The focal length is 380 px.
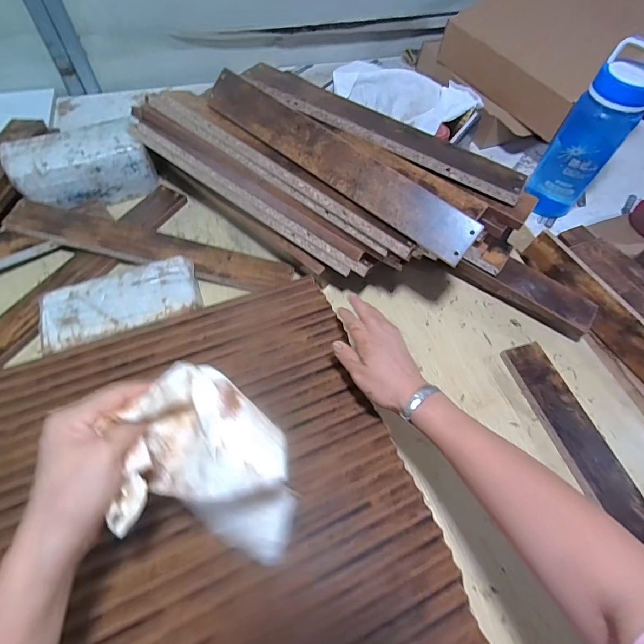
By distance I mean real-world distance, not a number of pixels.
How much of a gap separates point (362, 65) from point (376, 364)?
687mm

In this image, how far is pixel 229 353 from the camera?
50.6 cm

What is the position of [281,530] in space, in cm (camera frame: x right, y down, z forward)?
(-3.8, 19.7, 36.1)

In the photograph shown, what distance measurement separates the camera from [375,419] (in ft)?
1.542

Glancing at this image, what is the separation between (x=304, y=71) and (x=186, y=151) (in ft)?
2.015

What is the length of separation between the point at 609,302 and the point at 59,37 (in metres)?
1.197

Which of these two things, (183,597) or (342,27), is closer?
(183,597)

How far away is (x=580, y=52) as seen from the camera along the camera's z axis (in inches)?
30.43

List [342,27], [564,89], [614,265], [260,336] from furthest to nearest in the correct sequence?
[342,27], [564,89], [614,265], [260,336]

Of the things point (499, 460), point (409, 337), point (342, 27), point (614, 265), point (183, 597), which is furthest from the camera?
point (342, 27)

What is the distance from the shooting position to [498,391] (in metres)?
0.565

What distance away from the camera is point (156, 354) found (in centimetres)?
50.0

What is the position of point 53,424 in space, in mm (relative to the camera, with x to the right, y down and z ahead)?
(-193, 73, 274)

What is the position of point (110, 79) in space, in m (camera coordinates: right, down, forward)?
(-0.502, -0.574, 0.903)

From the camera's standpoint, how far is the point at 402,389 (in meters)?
0.415

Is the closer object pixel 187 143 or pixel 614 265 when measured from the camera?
pixel 187 143

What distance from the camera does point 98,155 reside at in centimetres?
63.8

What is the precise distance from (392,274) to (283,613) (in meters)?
0.484

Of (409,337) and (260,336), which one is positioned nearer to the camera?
(260,336)

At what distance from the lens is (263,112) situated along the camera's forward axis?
1.885 ft

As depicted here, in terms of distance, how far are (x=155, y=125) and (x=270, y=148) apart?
8.59 inches

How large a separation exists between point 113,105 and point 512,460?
107.8 cm

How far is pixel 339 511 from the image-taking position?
1.364ft
